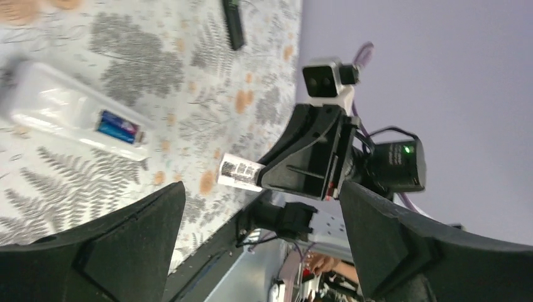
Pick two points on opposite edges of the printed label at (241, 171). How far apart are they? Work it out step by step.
Actual span: about 2.3 cm
Opposite edges: (238, 187), (244, 159)
Span in the image = sqrt((244 - 238)^2 + (187 - 159)^2) = 29 px
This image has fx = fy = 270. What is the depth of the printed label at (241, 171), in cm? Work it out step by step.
Distance = focal length * actual span / span in the image = 270 * 2.3 / 29 = 21.4 cm
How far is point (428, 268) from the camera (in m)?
0.070
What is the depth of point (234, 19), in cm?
43.5
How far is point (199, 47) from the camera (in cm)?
38.5
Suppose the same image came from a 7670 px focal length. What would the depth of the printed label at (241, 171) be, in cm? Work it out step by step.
Distance = focal length * actual span / span in the image = 7670 * 2.3 / 29 = 608.3 cm
